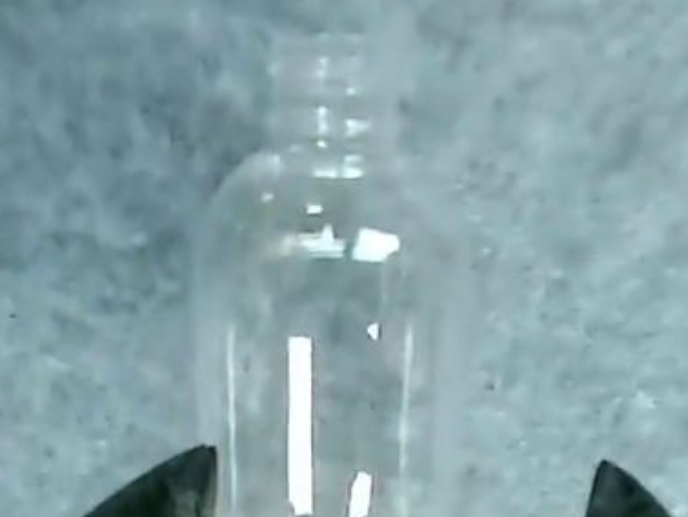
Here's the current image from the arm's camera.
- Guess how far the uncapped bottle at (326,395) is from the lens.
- approximately 5.9in
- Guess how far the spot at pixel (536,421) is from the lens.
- approximately 6.0in
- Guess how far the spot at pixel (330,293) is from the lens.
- approximately 5.7in
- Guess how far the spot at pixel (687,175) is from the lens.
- approximately 5.7in
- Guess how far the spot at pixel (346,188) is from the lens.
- approximately 5.5in
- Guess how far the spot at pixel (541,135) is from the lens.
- approximately 5.5in
